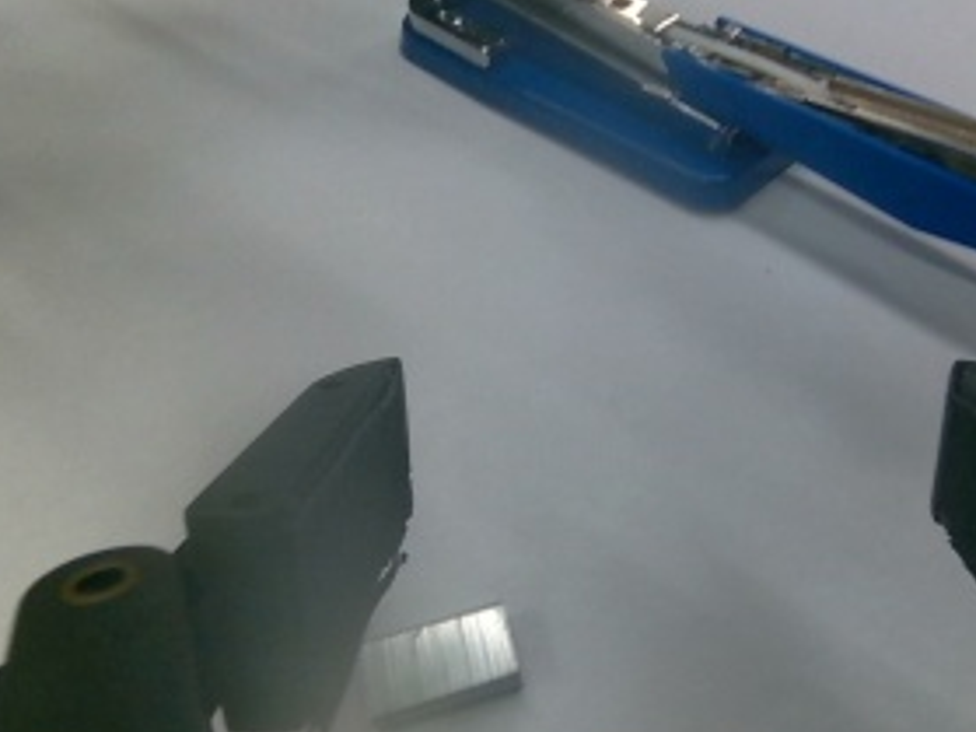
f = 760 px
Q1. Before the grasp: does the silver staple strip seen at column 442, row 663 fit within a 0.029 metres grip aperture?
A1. yes

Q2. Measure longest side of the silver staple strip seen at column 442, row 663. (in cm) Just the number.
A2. 2.4

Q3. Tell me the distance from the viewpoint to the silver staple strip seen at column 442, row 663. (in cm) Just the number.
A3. 12.5

